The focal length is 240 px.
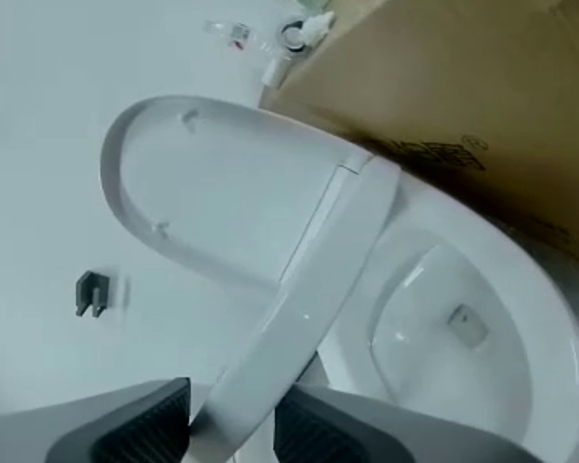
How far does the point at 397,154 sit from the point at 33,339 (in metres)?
1.670

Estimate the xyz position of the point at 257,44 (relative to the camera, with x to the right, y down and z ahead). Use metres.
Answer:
(-0.061, -0.484, 0.564)

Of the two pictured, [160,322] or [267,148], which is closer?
[267,148]

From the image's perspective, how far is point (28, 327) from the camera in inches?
28.59

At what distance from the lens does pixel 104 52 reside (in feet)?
1.741

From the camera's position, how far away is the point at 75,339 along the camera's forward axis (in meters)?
0.813

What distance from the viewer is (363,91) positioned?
0.996ft

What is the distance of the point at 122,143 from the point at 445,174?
0.656 metres

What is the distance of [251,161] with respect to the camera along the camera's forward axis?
0.496 metres

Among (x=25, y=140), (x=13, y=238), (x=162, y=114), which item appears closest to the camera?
(x=162, y=114)

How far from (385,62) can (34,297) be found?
4.493 ft

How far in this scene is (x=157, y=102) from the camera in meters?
0.425

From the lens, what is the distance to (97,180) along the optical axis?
2.142 feet

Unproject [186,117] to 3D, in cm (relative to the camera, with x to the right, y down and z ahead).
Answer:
(-19.8, -23.7, 45.2)

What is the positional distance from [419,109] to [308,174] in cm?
26.6

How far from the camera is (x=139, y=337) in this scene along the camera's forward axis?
2.930 feet

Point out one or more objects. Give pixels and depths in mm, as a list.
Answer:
- lid [209, 193]: 516 mm

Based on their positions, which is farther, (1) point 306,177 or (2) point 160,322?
(2) point 160,322
